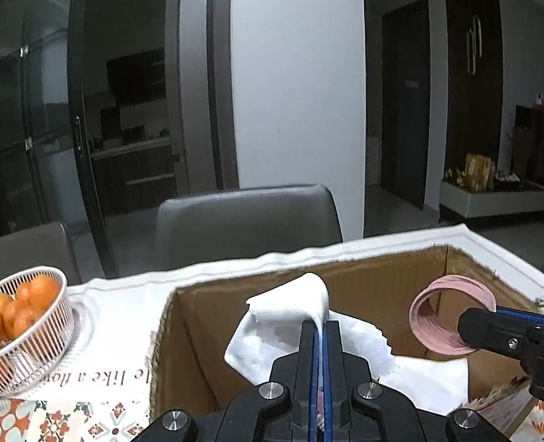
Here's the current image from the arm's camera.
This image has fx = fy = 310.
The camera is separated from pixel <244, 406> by 7 cm.
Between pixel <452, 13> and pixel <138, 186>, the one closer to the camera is pixel <452, 13>.
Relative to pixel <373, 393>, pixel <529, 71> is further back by 194 cm.
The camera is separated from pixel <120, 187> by 307 cm.
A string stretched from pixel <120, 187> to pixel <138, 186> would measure 21 cm.
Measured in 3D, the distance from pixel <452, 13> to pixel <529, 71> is 108 cm.
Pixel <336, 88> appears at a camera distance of 127 cm.
